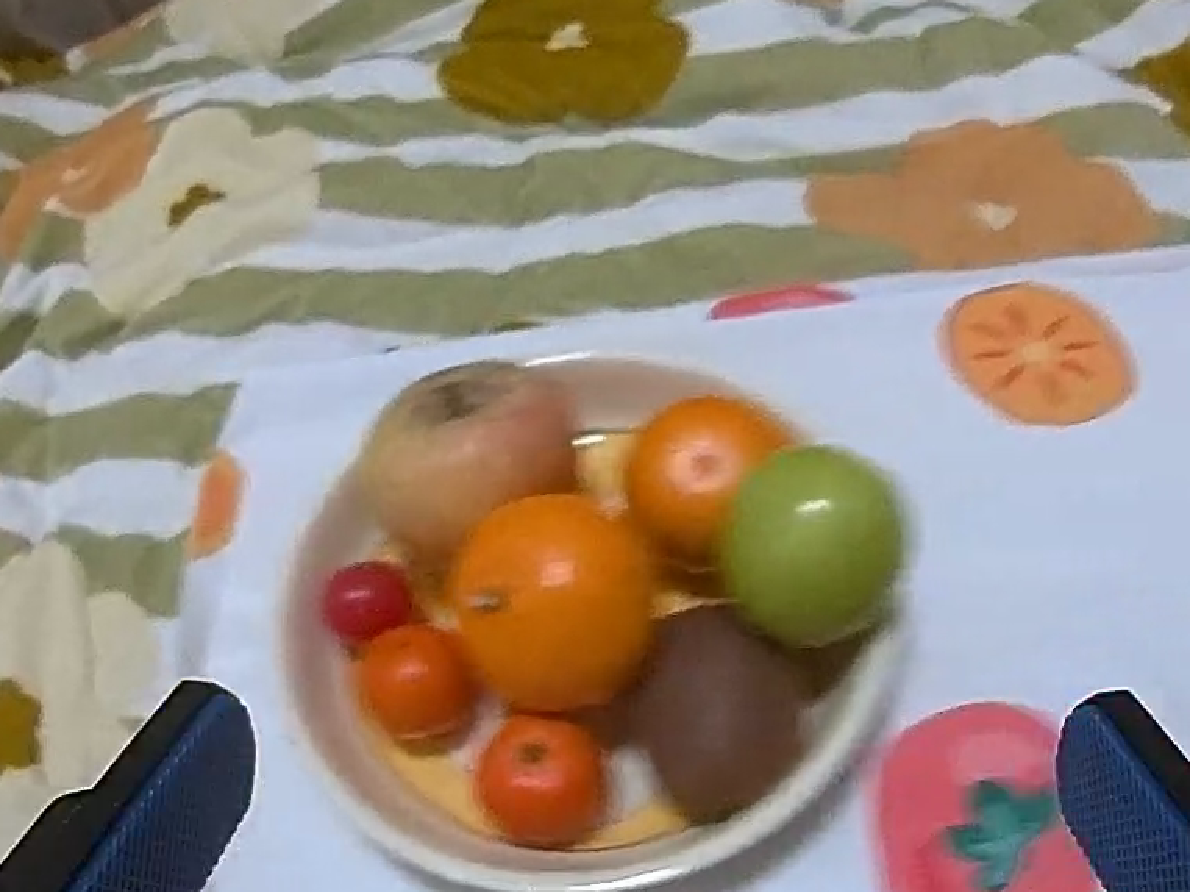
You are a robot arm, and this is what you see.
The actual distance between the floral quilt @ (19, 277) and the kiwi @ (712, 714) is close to 843 millimetres.
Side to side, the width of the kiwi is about 50 millimetres.
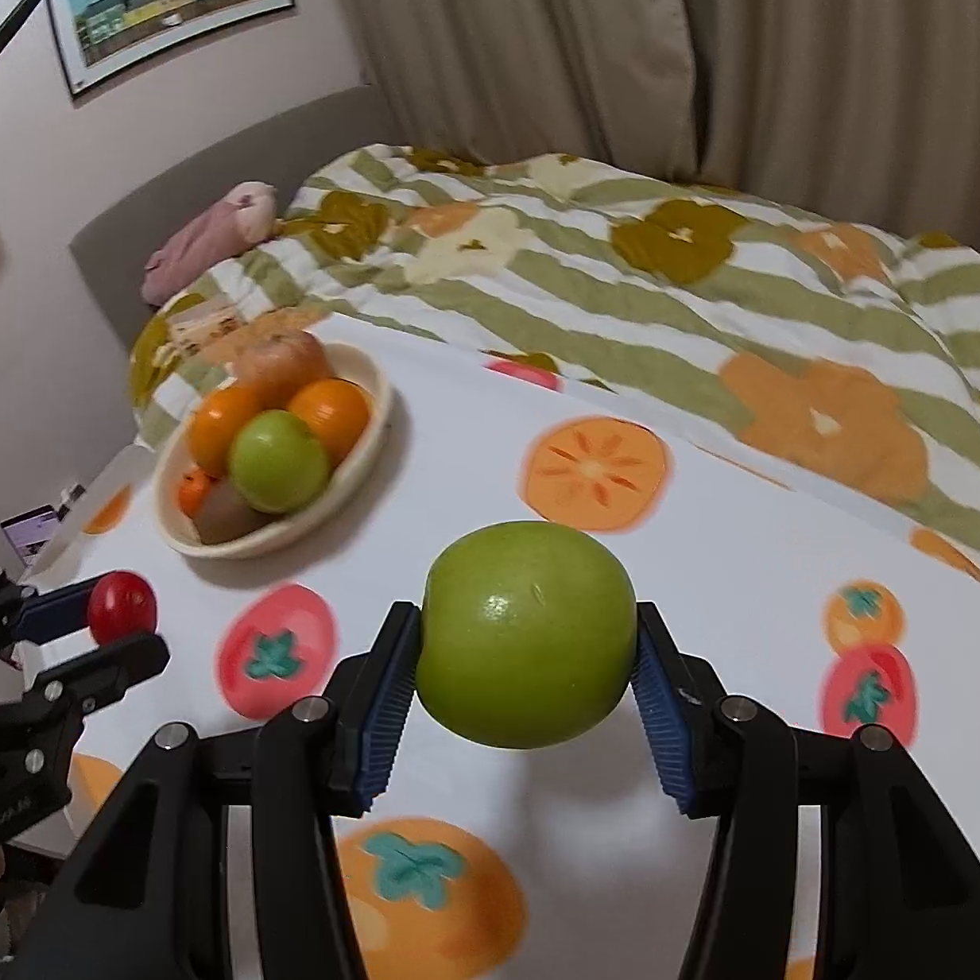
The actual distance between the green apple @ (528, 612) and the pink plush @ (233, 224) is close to 1193 millimetres.
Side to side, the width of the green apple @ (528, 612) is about 46 millimetres.
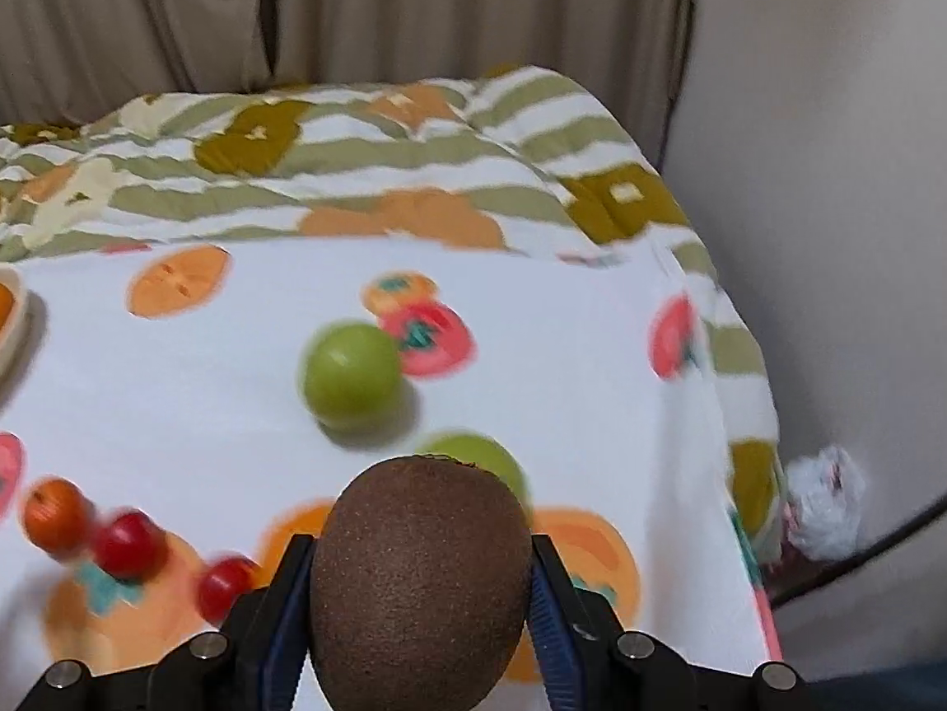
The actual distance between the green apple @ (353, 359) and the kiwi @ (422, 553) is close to 146 millimetres.
